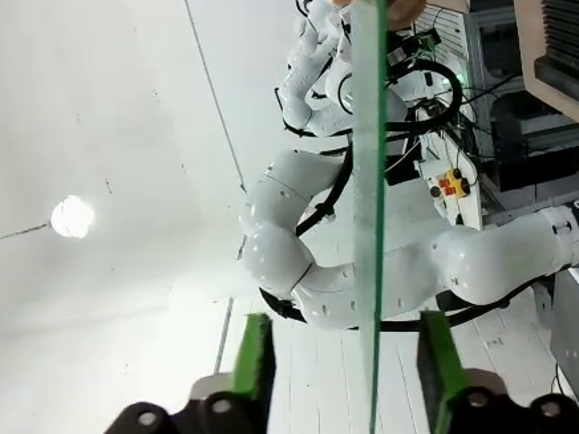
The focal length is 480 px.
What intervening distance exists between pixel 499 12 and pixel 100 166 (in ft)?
15.626

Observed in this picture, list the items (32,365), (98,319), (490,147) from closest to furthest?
(490,147) → (32,365) → (98,319)

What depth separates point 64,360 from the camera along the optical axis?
13.064 ft

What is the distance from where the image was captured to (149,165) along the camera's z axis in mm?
5275

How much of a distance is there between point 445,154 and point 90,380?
333.1cm

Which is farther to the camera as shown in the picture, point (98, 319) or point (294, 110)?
point (98, 319)

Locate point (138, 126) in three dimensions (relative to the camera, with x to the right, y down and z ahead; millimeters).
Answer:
(-1669, -980, 5027)

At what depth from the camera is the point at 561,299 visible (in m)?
1.028

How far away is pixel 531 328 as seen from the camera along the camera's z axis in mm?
3012

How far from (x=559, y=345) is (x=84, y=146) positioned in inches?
203.82

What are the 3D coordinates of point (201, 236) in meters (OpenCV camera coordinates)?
(-1.013, 0.229, 5.405)

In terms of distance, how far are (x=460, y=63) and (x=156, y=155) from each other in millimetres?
4143

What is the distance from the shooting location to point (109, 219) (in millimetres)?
5612

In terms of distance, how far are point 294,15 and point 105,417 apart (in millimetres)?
3978

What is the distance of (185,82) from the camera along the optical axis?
479.1cm

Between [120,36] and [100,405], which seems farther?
[120,36]

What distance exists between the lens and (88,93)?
4.790 metres

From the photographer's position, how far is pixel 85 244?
5.824 meters

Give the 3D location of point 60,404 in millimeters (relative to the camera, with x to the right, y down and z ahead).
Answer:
(-1948, 1562, 3493)

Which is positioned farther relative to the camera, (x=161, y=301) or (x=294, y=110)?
(x=161, y=301)

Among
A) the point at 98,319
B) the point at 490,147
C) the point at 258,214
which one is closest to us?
the point at 258,214

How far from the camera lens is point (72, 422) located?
3.296 metres

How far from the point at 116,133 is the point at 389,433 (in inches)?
162.60
